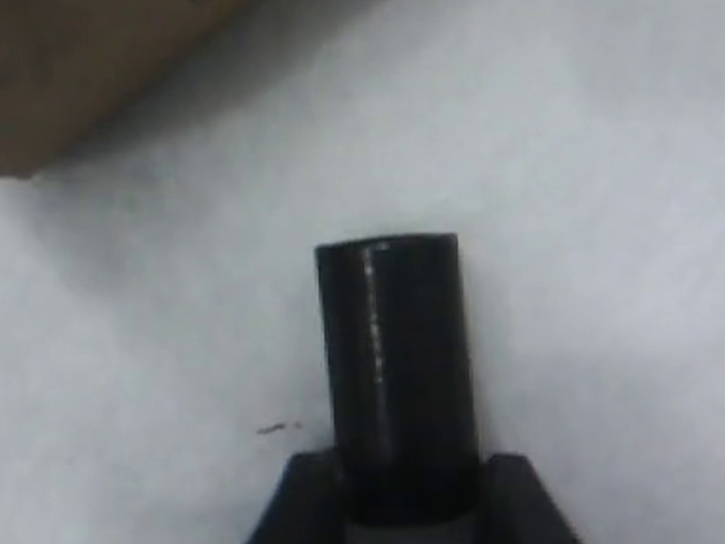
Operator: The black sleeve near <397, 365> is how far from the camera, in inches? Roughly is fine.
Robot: 4 inches.
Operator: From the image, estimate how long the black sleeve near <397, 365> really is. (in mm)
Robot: 34 millimetres.
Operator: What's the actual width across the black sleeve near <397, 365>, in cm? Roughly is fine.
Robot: 2 centimetres.
